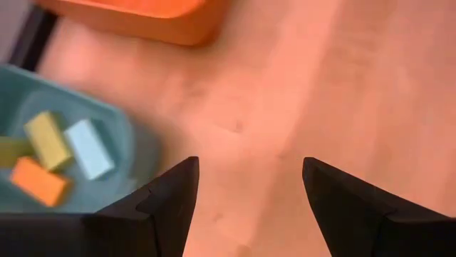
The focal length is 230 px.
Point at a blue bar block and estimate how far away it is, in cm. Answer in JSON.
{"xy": [95, 163], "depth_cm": 23.1}
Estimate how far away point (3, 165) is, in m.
0.234
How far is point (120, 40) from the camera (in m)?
0.258
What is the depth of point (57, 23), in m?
0.272
